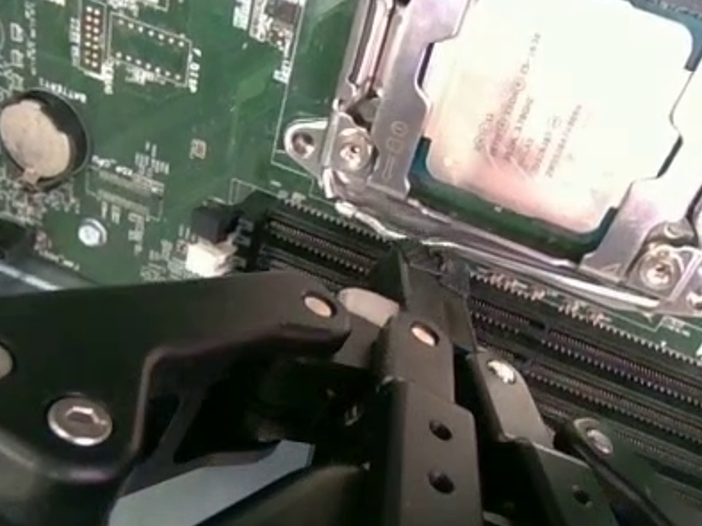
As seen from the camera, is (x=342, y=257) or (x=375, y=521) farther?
(x=342, y=257)

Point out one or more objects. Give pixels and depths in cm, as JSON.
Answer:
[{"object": "green board", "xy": [161, 8], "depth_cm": 16.0}, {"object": "cpu cover", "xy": [382, 45], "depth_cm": 14.2}]

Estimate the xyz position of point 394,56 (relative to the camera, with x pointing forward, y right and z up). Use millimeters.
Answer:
(142, 9, 40)

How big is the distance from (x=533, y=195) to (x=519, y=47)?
2.9cm

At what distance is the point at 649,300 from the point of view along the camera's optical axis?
152 millimetres

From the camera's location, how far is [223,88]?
164mm

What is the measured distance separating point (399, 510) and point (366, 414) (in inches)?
1.10

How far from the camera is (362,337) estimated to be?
0.12m

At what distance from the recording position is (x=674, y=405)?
162 millimetres

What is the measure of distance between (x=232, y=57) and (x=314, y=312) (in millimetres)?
76

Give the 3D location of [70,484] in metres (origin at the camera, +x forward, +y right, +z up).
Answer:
(0.064, -0.026, -0.020)

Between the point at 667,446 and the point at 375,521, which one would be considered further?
the point at 667,446

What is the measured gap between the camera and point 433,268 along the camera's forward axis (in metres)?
0.15

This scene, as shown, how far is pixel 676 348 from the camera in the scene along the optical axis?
0.521 feet

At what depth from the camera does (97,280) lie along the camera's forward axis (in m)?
0.20

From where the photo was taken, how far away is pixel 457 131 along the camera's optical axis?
0.14m

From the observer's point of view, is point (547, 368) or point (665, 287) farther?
point (547, 368)
